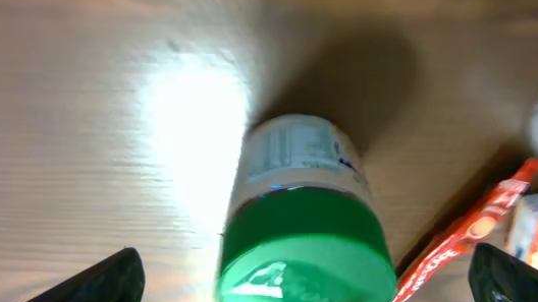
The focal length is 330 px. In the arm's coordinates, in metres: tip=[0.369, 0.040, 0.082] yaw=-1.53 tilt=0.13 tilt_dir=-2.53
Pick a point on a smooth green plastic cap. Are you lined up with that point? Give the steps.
Smooth green plastic cap: at (304, 267)
Spot straight below the gripper: (298, 258)
Gap right in the image ≈ 0.001 m
Gap up in the image ≈ -0.003 m
Image right, in the arm's axes = (cos(yaw), sin(yaw)) = (cos(-1.53), sin(-1.53)) = (0.041, -0.999)
Image up, in the arm's axes = (-sin(yaw), cos(yaw)) = (0.999, 0.041)
Move = gap right * image right + gap up * image up = 0.001 * (0.041, -0.999) + (-0.003) * (0.999, 0.041) = (-0.003, -0.001) m
Target = tip + move = (0.369, 0.040) + (-0.003, -0.001) = (0.366, 0.039) m
Length of the move = sqrt((-0.003)^2 + (-0.001)^2) = 0.003 m
Lined up (within 0.02 m)? 0.003 < 0.02, so yes
